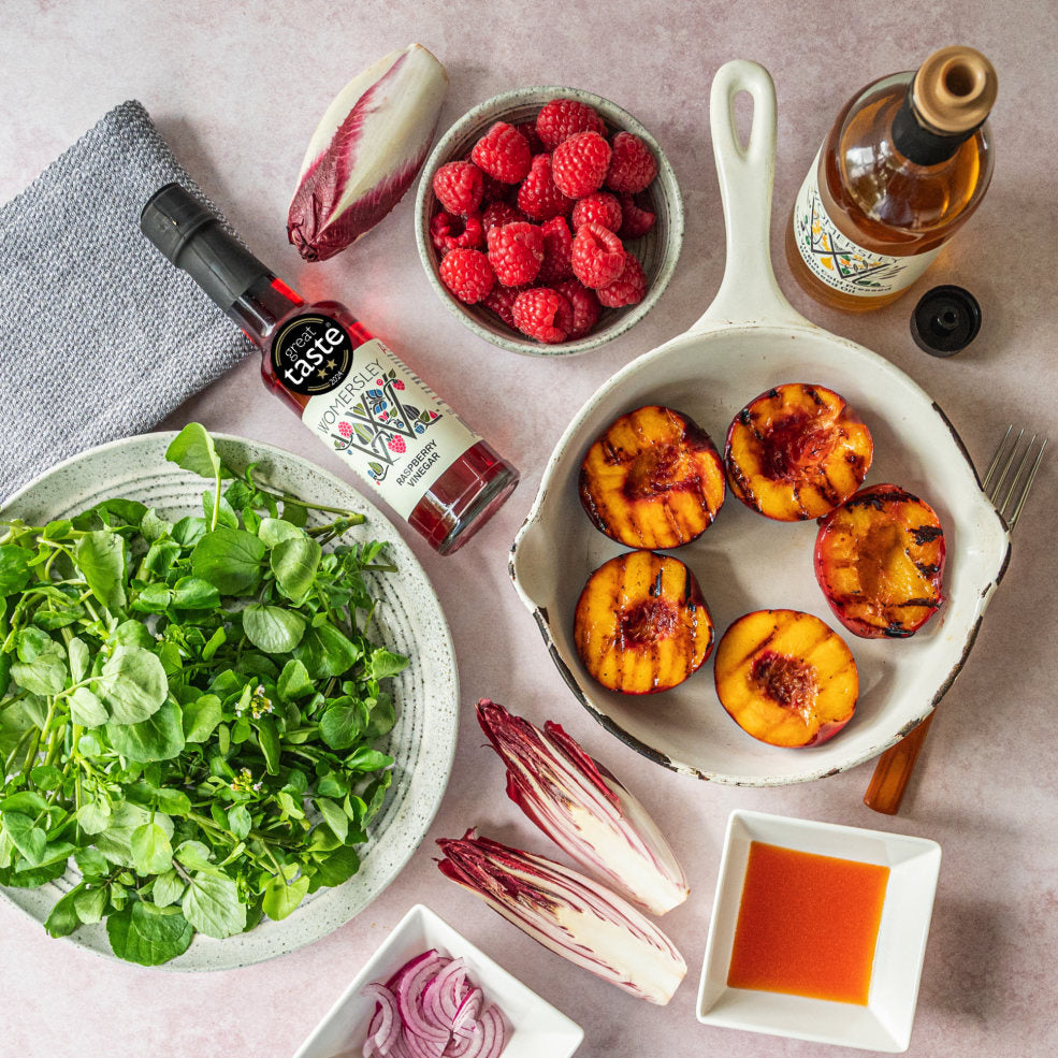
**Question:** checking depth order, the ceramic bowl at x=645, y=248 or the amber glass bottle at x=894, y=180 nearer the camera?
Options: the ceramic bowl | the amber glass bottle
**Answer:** the amber glass bottle

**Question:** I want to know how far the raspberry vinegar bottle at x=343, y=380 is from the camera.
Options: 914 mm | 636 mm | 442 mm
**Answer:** 636 mm

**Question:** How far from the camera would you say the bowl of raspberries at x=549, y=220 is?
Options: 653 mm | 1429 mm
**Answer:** 653 mm

